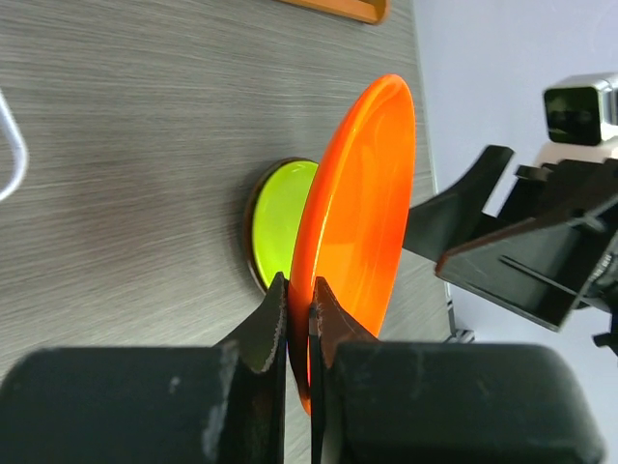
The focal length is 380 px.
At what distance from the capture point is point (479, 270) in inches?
8.12

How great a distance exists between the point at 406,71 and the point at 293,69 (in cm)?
27.1

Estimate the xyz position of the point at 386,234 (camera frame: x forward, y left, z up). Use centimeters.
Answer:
(23.6, -4.8, 0.0)

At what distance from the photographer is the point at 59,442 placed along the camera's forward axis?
0.097 ft

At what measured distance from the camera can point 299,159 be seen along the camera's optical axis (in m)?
0.384

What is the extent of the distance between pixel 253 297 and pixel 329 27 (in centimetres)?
33.4

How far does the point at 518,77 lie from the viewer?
0.630 metres

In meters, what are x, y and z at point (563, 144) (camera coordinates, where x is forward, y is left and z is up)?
(0.266, -0.180, 0.064)

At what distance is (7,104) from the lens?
8.81 inches

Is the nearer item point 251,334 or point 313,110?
point 251,334

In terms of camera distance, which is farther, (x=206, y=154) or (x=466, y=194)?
(x=206, y=154)

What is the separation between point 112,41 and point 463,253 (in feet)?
0.909

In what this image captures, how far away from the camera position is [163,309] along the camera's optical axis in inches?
11.46

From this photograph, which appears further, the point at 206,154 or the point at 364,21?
the point at 364,21

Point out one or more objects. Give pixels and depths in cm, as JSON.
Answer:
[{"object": "plate", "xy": [362, 203], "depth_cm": 21.2}]

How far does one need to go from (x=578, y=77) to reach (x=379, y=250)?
0.184 m

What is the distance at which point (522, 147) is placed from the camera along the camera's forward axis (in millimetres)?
648

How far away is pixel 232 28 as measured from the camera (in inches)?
13.71
